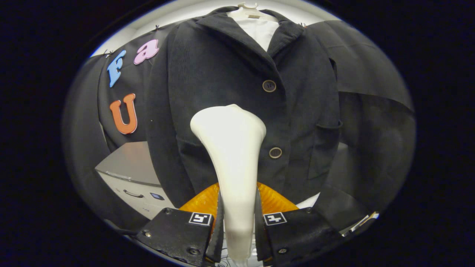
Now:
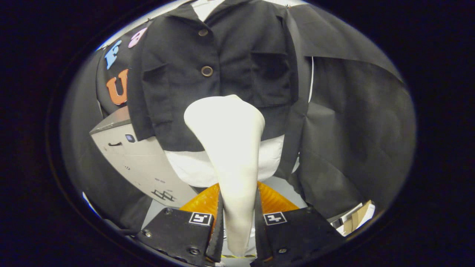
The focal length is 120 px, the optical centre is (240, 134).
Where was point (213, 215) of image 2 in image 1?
on the gripper
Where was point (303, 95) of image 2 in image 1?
hidden
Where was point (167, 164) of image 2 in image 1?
hidden
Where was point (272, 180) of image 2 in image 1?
hidden
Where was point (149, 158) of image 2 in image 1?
hidden
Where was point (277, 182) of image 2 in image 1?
hidden
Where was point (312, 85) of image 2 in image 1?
hidden
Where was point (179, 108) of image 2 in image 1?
hidden
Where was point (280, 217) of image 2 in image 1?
on the gripper
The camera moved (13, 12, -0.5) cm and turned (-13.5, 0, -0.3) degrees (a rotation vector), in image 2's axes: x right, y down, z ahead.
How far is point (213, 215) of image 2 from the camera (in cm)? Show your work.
Same point in image 1: it moves with the camera, so can't triangulate
Depth by eye ≈ 7.3 cm
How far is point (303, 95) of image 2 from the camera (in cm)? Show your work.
Same point in image 1: hidden, so can't triangulate
Depth by eye ≈ 70.9 cm
